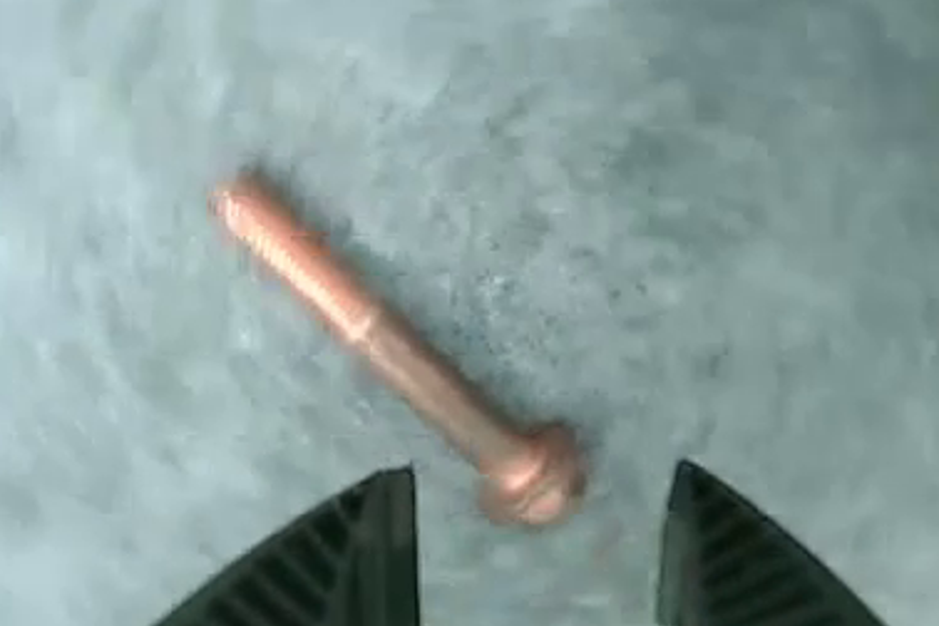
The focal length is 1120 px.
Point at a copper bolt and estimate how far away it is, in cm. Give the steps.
Location: (403, 353)
Edge pixels: (253, 169), (567, 511)
Size in pixels = sqrt((567 - 253)**2 + (511 - 169)**2) = 464 px
Actual size ~ 7.9 cm
Depth = focal length * actual size / size in pixels = 1120 * 7.9 / 464 = 19.1 cm
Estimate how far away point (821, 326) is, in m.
0.18
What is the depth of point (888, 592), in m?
0.21
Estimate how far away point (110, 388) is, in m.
0.19
